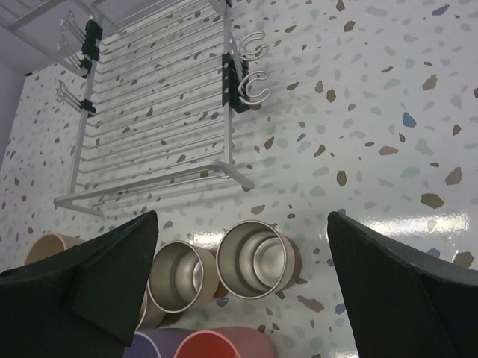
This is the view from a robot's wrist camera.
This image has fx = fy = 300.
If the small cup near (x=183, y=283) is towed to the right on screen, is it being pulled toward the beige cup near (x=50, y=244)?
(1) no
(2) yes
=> (1)
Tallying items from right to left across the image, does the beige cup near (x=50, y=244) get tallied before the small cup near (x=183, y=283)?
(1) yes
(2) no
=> (2)
